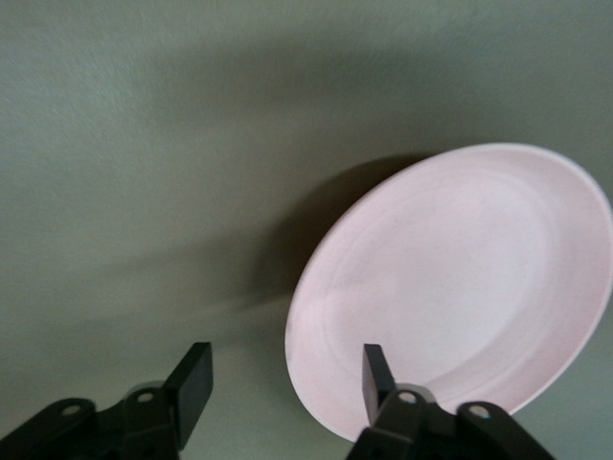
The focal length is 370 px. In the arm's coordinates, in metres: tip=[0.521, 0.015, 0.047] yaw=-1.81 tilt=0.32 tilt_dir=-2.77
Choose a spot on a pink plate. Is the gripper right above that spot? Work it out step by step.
Pink plate: at (469, 265)
Spot straight below the gripper: (275, 318)
Gap right in the image ≈ 0.115 m
Gap up in the image ≈ 0.023 m
Image right, in the arm's axes = (cos(yaw), sin(yaw)) = (cos(-1.81), sin(-1.81)) = (-0.237, -0.972)
Image up, in the arm's axes = (-sin(yaw), cos(yaw)) = (0.972, -0.237)
Move = gap right · image right + gap up · image up = 0.115 · (-0.237, -0.972) + 0.023 · (0.972, -0.237) = (-0.005, -0.117) m
Goal = tip + move = (0.521, 0.015) + (-0.005, -0.117) = (0.516, -0.102) m
Distance to move = √((-0.005)² + (-0.117)²) = 0.117 m
Lined up (within 0.02 m)? 0.117 ≥ 0.02, so no
